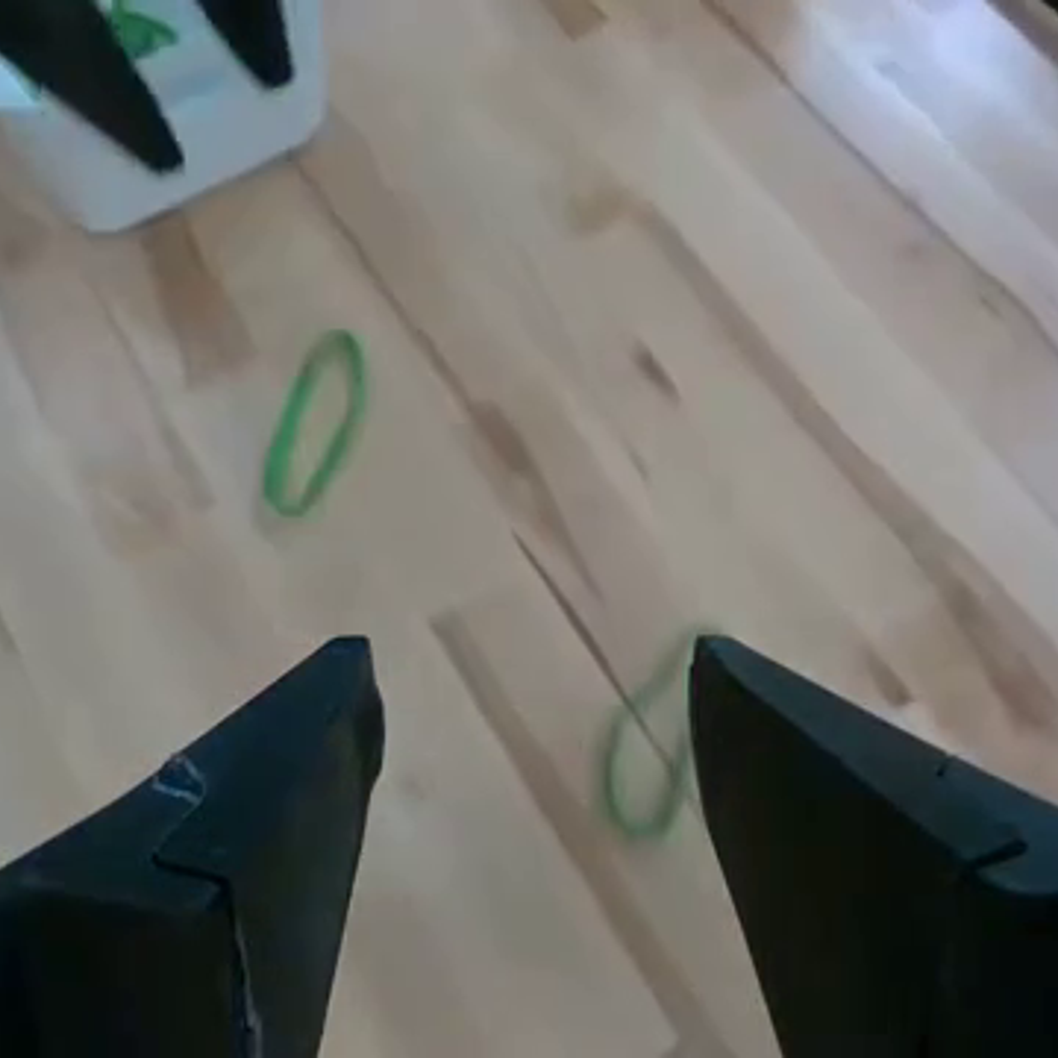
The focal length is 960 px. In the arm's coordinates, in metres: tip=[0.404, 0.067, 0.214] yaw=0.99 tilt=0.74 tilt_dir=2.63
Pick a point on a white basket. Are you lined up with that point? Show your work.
White basket: pixel (245, 121)
Going straight down, the gripper lands at: (531, 832)
Error right in the picture ~ -0.111 m
Error up in the picture ~ 0.274 m
Picture right, in the arm's axes = (cos(yaw), sin(yaw)) = (cos(0.99), sin(0.99)) = (0.549, 0.836)
Picture up, in the arm's axes = (-sin(yaw), cos(yaw)) = (-0.836, 0.549)
Move = error right * picture right + error up * picture up = -0.111 * (0.549, 0.836) + 0.274 * (-0.836, 0.549) = (-0.290, 0.058) m
Goal = tip + move = (0.404, 0.067) + (-0.290, 0.058) = (0.114, 0.125) m
Length of the move = sqrt((-0.290)**2 + 0.058**2) = 0.296 m
Lined up (within 0.02 m)? 0.296 >= 0.02, so no
